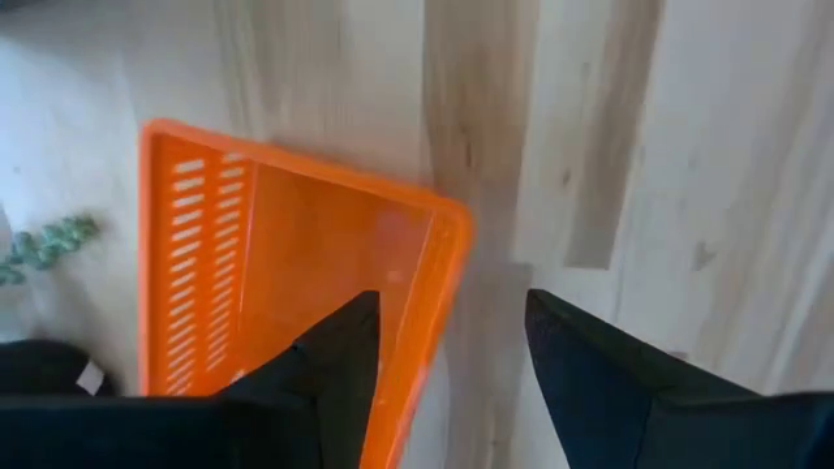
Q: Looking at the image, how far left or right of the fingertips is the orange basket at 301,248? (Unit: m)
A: 0.068 m left.
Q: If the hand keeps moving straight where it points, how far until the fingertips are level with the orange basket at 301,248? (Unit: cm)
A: 9.5 cm.
